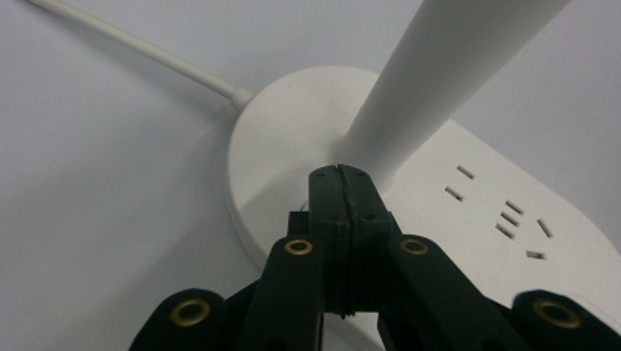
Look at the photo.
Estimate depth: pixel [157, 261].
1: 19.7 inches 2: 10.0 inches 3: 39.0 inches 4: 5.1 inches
4: 5.1 inches
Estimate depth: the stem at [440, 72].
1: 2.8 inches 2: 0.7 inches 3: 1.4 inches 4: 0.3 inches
1: 2.8 inches
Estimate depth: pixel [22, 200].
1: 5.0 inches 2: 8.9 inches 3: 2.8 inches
1: 5.0 inches
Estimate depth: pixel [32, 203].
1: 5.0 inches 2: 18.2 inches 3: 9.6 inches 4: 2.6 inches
1: 5.0 inches
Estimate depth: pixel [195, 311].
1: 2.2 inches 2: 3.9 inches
1: 2.2 inches
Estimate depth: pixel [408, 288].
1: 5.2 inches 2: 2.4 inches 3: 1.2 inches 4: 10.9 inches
2: 2.4 inches
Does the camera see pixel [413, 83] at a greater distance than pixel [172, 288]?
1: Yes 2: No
2: No
